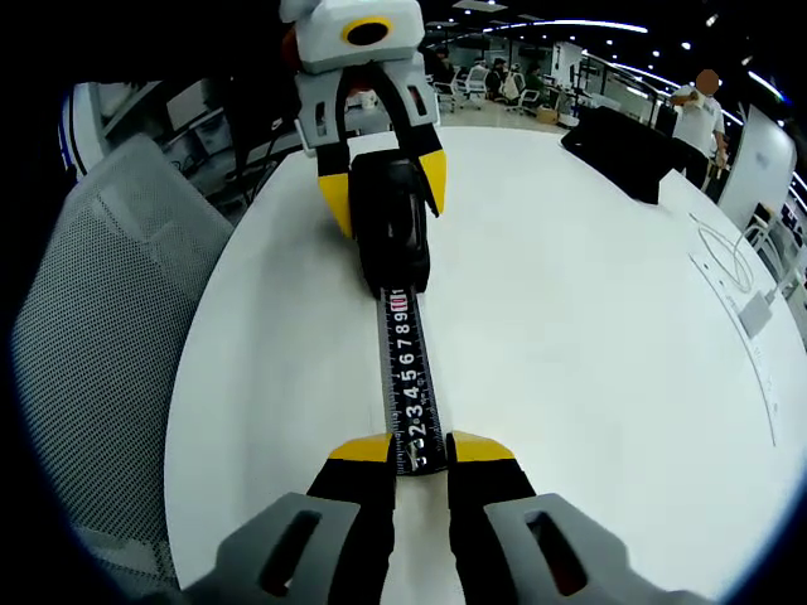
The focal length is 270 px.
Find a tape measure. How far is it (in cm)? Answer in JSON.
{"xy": [412, 416], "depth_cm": 12.5}
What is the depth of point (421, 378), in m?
0.139
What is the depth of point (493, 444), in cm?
9.0
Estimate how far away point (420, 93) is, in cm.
14.2
